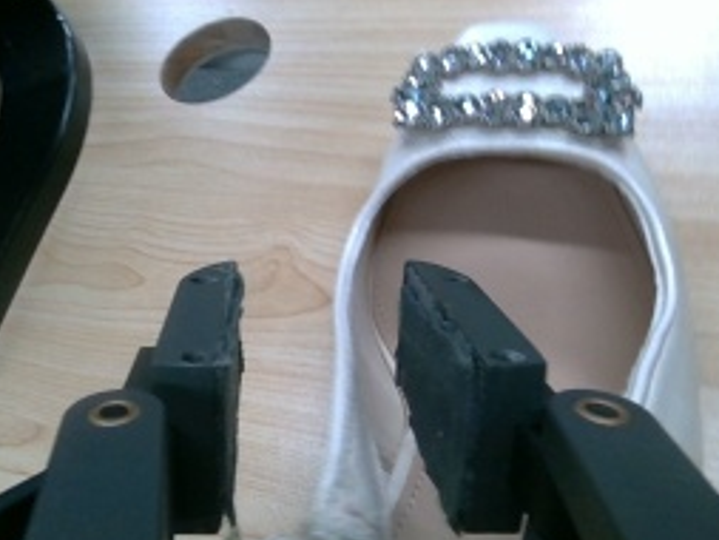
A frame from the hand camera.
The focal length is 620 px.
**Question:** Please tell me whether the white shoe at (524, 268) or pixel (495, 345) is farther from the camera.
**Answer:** The white shoe at (524, 268).

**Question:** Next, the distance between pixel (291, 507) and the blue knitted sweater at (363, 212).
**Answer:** Not in the image.

